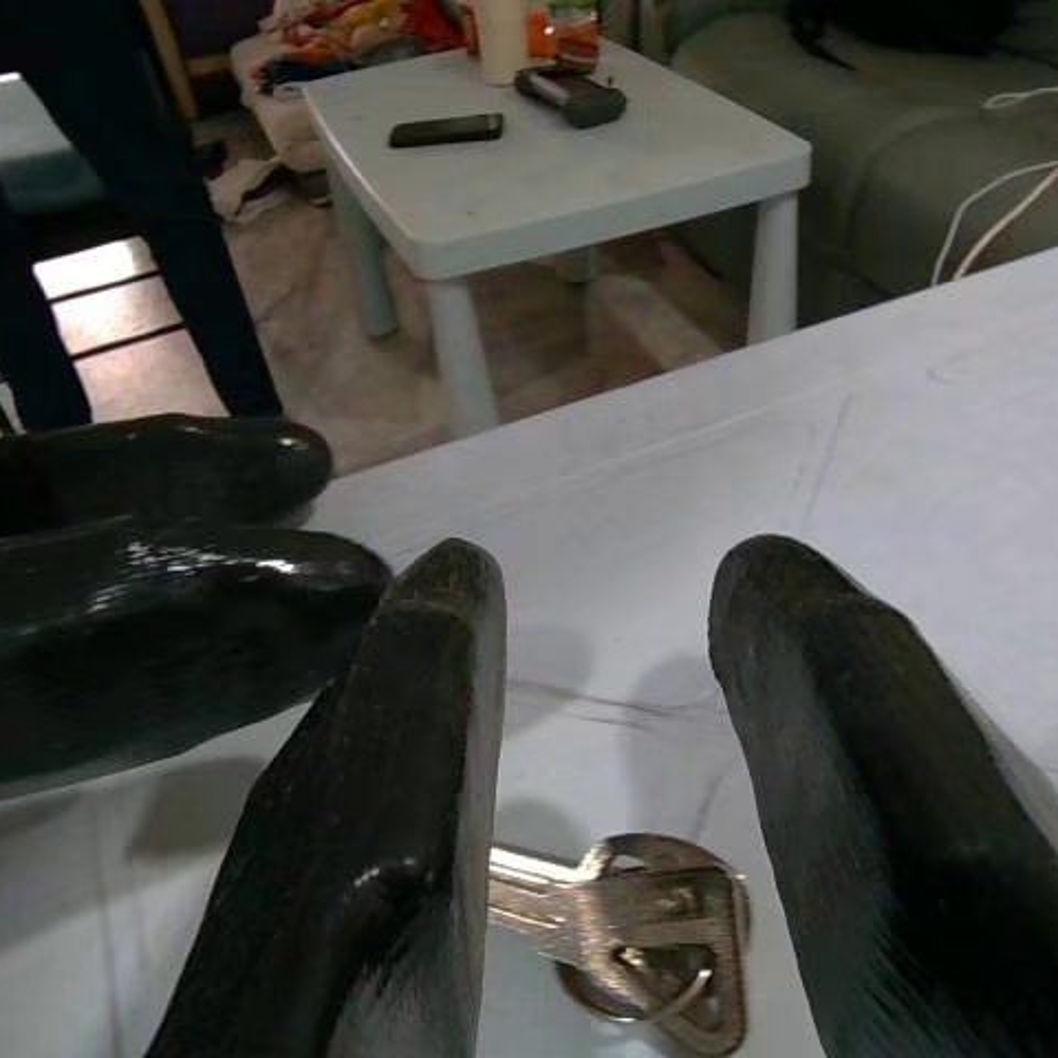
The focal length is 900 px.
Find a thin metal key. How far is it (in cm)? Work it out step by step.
Pixel: (640, 924)
Opposite edges: (532, 941), (744, 946)
Apparent size = √((744 - 532)² + (946 - 941)²) = 212 px
True size ≈ 2.9 cm
Depth = focal length · true size / apparent size = 900 · 2.9 / 212 = 12.3 cm
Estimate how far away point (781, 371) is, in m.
0.23
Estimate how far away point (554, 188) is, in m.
0.93
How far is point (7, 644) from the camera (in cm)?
9.5
